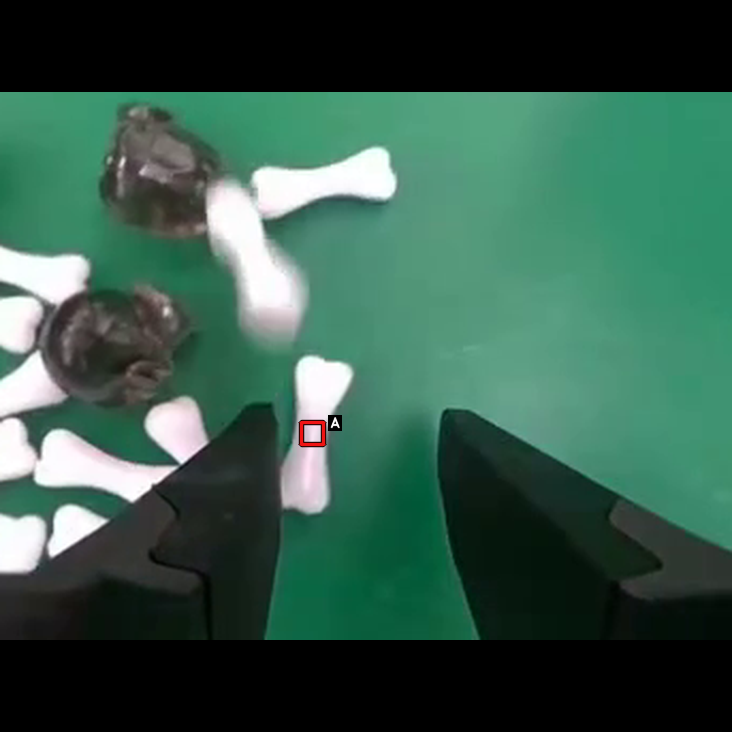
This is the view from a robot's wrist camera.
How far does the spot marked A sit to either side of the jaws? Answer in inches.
0.3 inches to the left

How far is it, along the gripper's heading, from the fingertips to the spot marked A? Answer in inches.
0.2 inches

